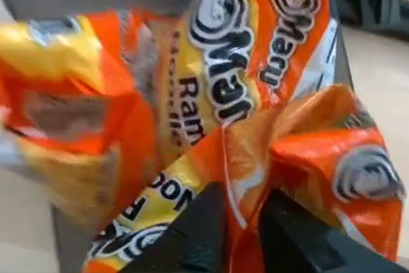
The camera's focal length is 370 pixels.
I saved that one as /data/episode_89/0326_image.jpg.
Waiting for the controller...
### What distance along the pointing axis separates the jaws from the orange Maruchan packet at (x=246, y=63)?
1.7 centimetres

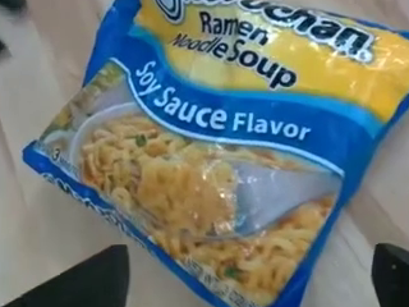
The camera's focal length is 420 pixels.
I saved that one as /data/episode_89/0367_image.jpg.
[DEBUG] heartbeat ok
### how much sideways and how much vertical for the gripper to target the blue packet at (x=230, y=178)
left by 0.7 centimetres; up by 1.3 centimetres

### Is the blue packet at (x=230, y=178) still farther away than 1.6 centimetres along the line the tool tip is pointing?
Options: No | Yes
Yes

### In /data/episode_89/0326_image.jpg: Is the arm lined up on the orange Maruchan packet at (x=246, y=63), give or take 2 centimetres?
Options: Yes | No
No

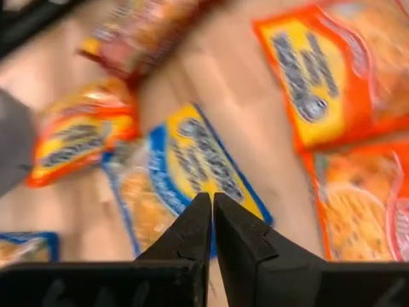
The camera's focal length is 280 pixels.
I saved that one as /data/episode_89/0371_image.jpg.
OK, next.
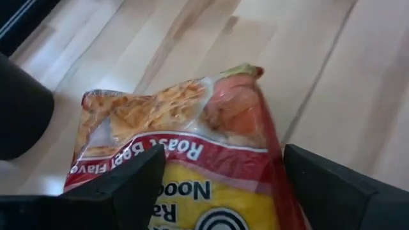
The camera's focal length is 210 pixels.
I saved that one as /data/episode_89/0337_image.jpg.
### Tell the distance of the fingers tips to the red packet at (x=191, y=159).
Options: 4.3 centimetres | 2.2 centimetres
2.2 centimetres

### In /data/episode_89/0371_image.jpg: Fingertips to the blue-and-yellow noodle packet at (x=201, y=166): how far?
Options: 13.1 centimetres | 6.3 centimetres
13.1 centimetres

